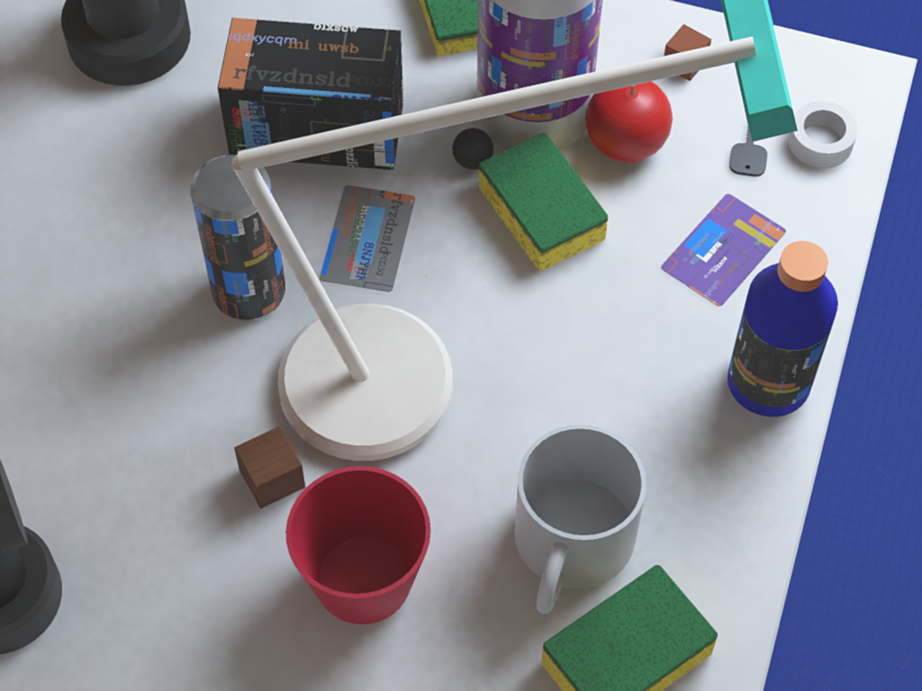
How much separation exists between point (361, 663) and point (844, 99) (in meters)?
0.58

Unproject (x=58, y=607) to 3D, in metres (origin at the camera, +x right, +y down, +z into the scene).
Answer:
(-0.262, 0.171, 1.217)

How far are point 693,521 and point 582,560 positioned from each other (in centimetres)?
10.3

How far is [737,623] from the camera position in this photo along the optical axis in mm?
1217

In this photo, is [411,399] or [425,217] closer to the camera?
[411,399]

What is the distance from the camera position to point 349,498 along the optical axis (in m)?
1.21

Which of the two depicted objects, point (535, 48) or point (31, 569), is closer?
point (31, 569)

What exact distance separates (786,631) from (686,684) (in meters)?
0.77

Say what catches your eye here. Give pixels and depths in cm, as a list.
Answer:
- ball (472,148): 137.6 cm
- card (367,238): 136.8 cm

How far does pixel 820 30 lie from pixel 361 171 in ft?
3.64

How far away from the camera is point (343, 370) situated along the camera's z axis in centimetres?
129.2

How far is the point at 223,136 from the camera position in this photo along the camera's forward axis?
1416 millimetres

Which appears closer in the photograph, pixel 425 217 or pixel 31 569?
pixel 31 569

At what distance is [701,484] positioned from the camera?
1268mm

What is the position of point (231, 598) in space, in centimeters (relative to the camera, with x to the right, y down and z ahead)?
(-15.0, 16.6, 122.5)

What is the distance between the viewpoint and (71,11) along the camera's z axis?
4.702ft

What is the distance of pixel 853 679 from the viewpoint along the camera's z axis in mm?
1907

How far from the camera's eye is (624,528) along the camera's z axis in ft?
3.84
